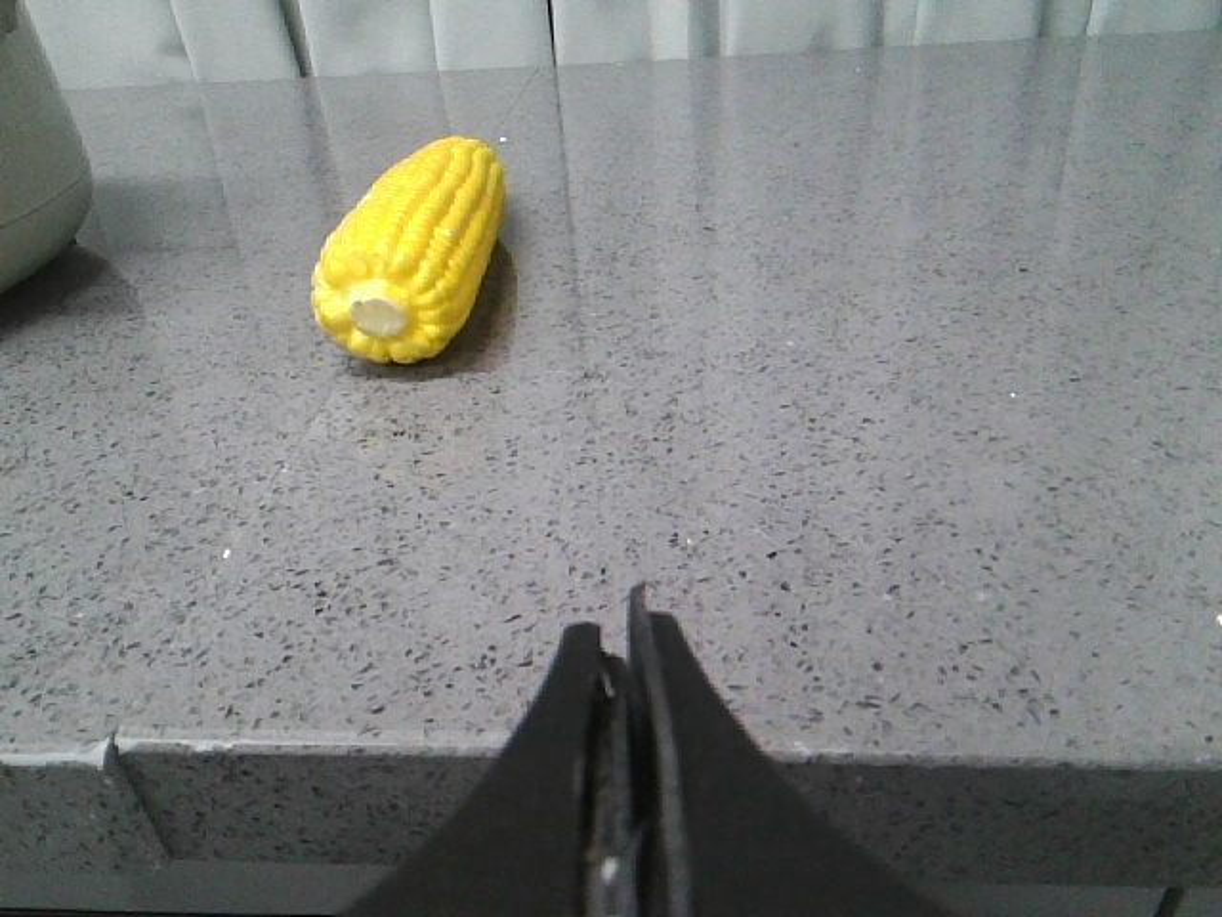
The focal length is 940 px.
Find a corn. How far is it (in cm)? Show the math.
Location: (401, 266)
Endpoints: (342, 221), (484, 271)
Apparent span = √((484 - 342)² + (271 - 221)²) = 151 px
Real span ≈ 5.0 cm
Distance from the camera = focal length · real span / apparent span = 940 · 5.0 / 151 = 31.1 cm
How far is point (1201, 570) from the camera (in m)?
0.212
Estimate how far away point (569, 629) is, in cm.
11.3
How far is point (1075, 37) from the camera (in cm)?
68.8
